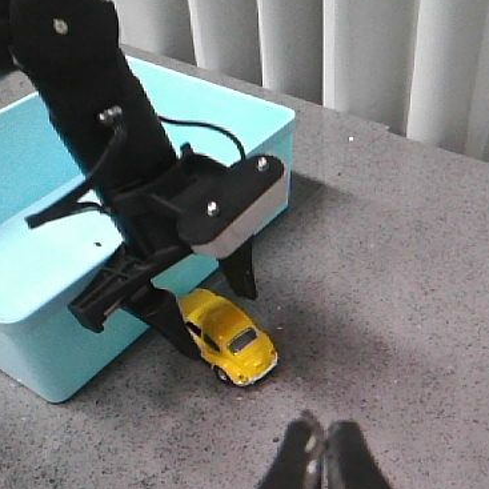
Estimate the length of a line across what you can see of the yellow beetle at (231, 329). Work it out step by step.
Physical size ≈ 4.5 cm
Edge pixels: (201, 354), (248, 316)
Size in the image = √((248 − 201)² + (354 − 316)²) = 60 px
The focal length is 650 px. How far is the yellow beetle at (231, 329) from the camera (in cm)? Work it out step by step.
Distance from the camera = focal length × physical size ÷ size in the image = 650 × 4.5 ÷ 60 = 48.8 cm
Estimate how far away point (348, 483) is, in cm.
8.9
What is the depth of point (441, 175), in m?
0.698
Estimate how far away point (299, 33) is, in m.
0.773
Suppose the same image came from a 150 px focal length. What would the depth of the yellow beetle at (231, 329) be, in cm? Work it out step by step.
Distance from the camera = focal length × physical size ÷ size in the image = 150 × 4.5 ÷ 60 = 11.2 cm
